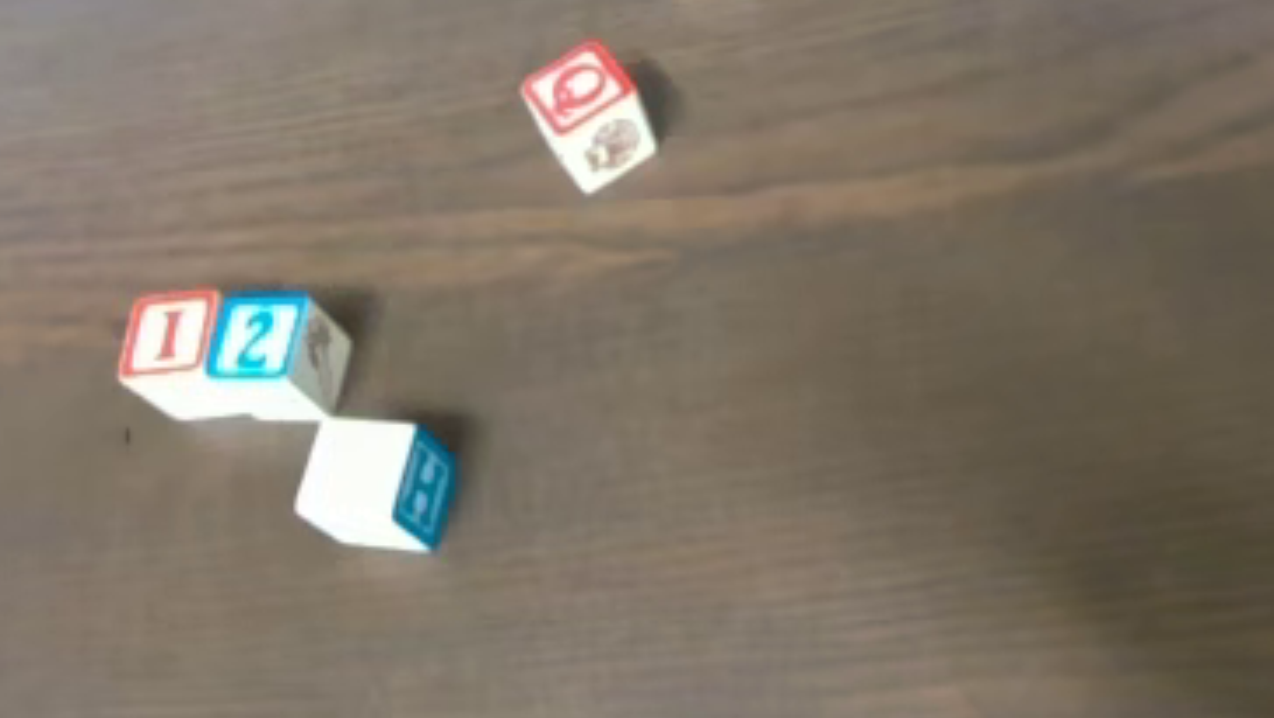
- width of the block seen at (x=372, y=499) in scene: 4 cm
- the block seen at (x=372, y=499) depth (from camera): 32 cm
